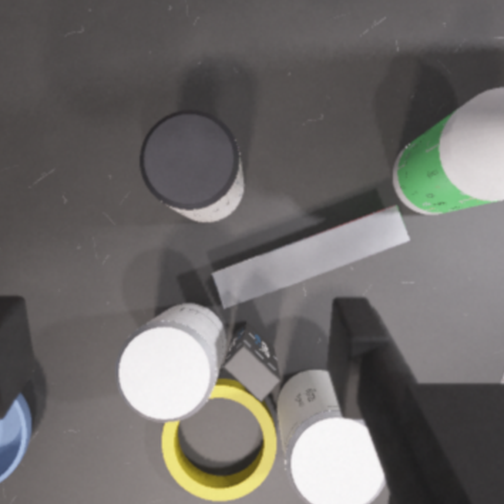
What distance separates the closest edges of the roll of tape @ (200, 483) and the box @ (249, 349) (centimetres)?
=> 2.3 centimetres
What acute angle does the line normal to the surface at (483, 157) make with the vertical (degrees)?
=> 61°
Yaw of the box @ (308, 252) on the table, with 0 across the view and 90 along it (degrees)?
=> 20°
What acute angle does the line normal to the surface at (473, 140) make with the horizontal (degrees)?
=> 29°
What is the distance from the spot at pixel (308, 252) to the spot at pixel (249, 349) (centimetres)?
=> 10.5 centimetres
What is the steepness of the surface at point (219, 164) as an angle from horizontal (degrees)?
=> 0°
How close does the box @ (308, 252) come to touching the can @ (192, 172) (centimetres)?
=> 4.2 centimetres
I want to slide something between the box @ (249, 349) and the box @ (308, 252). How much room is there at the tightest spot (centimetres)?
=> 1.9 centimetres
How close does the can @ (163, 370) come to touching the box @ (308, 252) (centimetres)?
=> 1.4 centimetres
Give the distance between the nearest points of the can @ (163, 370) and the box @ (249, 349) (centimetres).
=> 0.5 centimetres
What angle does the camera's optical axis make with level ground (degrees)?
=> 90°
